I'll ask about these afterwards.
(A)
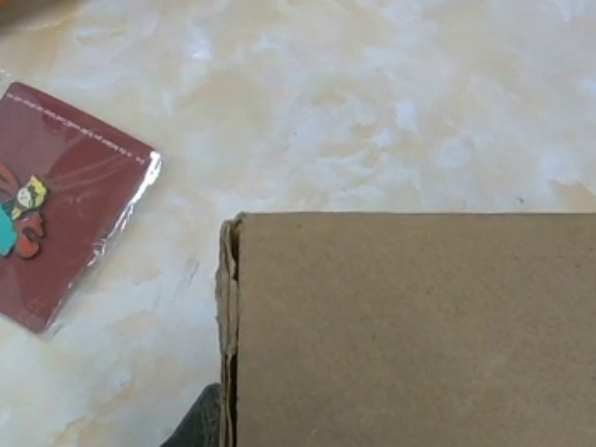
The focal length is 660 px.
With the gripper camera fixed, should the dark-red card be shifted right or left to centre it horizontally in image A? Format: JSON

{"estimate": "right"}

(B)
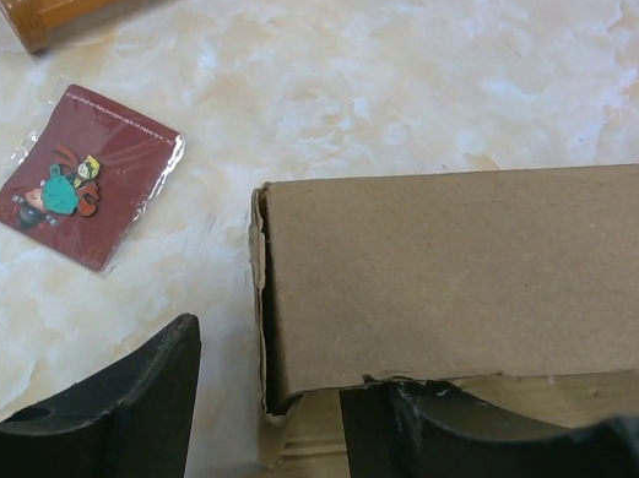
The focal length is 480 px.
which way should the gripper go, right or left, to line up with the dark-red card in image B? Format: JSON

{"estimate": "left"}

